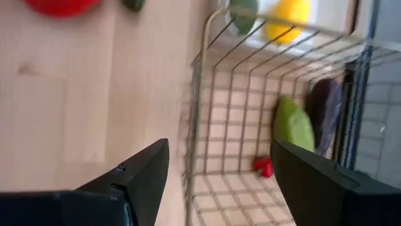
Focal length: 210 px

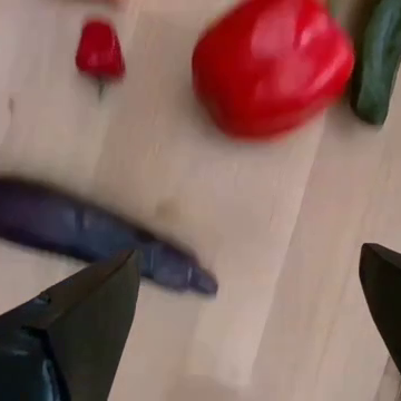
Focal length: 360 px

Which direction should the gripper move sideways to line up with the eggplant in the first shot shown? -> right
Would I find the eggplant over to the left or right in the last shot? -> left
